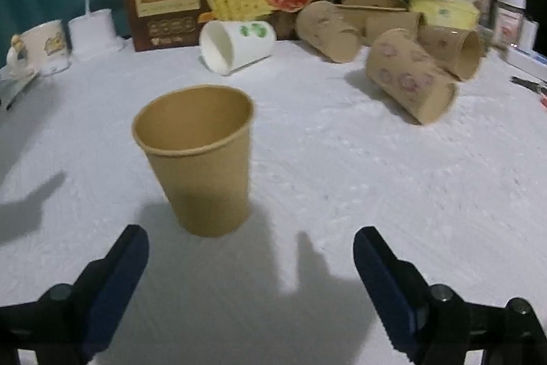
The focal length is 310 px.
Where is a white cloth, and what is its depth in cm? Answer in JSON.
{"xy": [265, 315], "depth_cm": 16.8}
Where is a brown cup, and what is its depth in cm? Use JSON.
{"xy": [400, 64], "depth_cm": 30.1}
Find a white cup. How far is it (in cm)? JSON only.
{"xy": [228, 46], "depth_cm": 43.6}
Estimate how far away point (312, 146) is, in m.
0.30
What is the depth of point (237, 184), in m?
0.20
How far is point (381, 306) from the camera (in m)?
0.08
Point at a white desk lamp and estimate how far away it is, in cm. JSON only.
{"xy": [93, 34], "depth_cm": 59.2}
